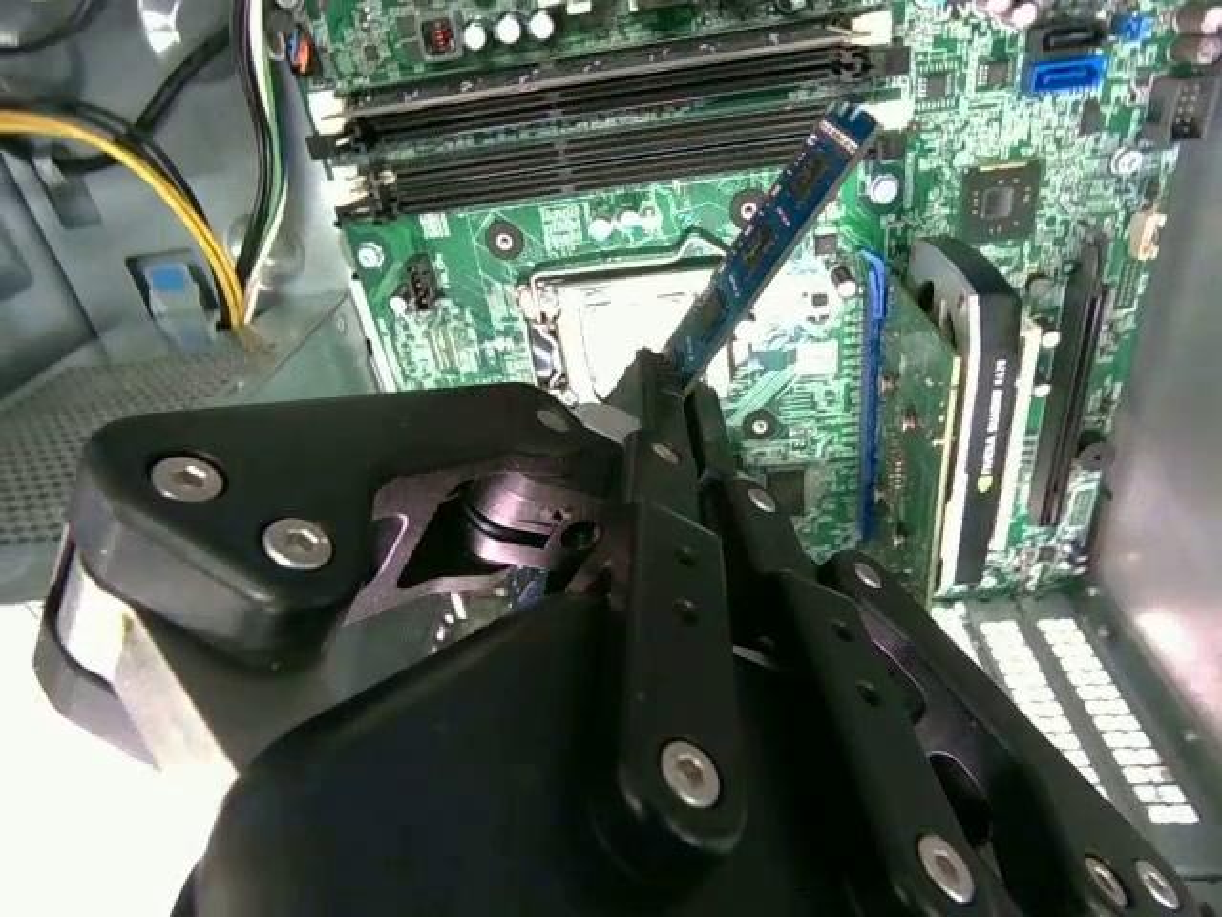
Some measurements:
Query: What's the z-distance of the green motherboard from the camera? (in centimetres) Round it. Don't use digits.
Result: Twenty-four centimetres
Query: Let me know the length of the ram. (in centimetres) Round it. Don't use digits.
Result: Six centimetres
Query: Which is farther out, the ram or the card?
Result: The card
